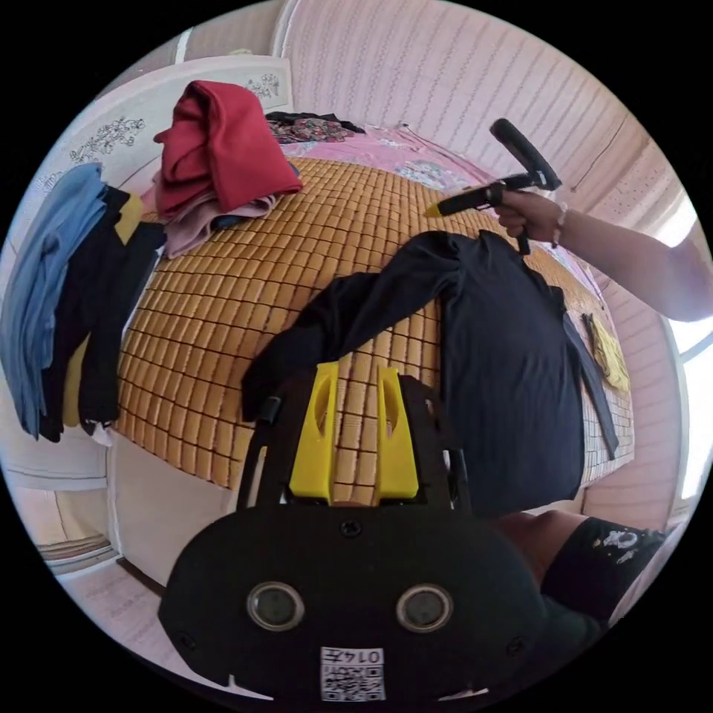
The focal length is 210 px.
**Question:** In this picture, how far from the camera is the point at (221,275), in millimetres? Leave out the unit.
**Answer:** 285

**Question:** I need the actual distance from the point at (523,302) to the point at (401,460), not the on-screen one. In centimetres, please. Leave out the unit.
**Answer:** 54.8

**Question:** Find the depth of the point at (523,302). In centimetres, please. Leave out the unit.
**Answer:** 41.1

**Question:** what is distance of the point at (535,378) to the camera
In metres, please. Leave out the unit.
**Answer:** 0.339

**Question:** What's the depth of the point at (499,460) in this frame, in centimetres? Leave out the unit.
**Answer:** 27.3

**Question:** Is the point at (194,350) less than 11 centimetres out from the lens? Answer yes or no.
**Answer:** no

